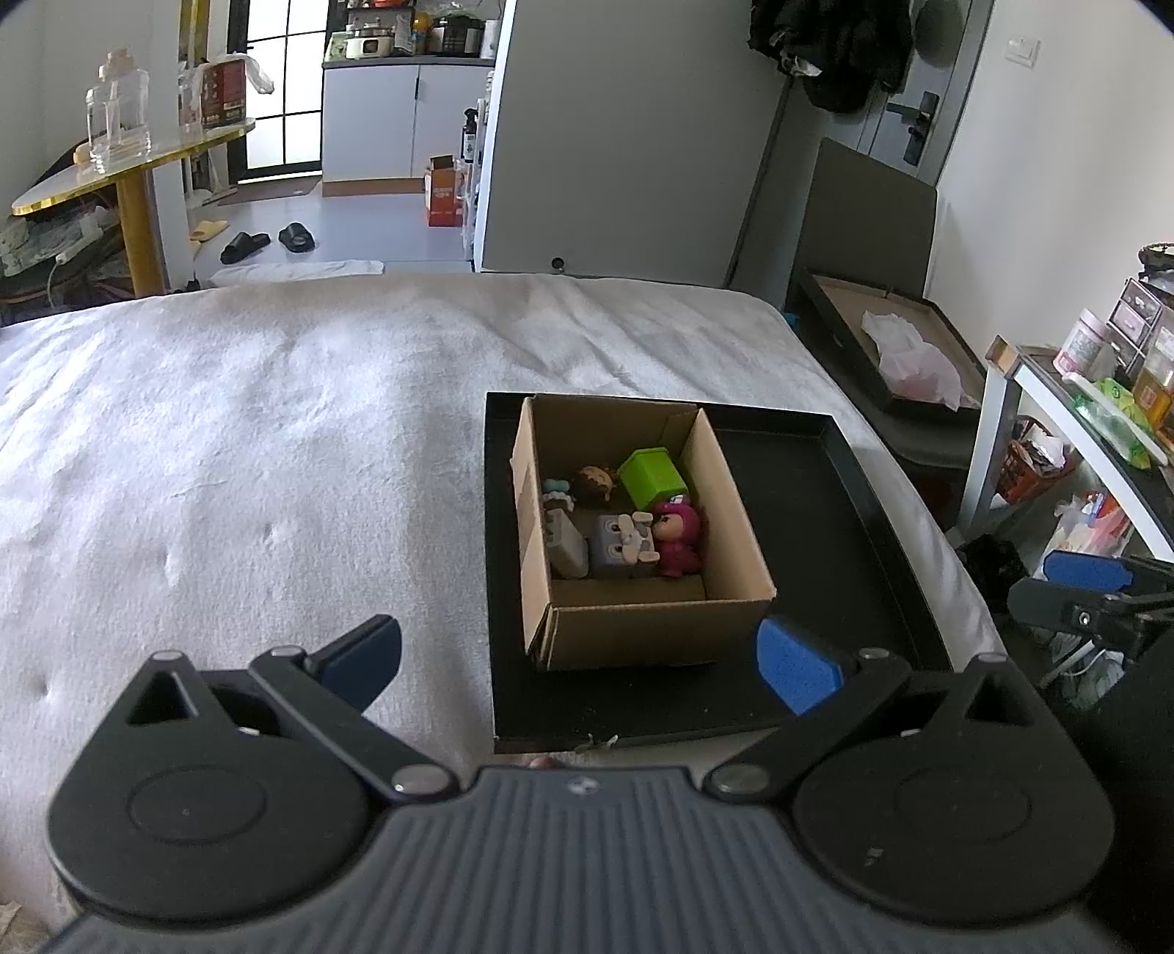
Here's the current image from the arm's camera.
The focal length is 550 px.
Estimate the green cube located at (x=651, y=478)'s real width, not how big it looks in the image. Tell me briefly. About 4.7 centimetres across.
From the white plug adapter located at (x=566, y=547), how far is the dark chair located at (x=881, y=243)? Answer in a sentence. The distance is about 102.9 centimetres.
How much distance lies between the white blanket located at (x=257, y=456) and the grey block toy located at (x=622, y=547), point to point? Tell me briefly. 36.5 centimetres or so.
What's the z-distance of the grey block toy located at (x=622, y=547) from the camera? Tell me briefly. Looks like 41.6 centimetres.
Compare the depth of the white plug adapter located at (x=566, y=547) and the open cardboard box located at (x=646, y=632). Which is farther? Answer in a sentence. My answer is the white plug adapter.
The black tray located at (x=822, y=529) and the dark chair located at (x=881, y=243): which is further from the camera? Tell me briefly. The dark chair, by depth.
